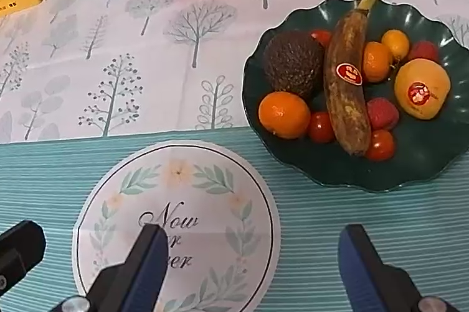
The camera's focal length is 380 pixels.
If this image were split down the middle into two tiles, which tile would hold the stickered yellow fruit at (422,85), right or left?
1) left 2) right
2)
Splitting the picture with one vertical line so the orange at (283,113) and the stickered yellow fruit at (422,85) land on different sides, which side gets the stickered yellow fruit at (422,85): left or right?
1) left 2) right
2)
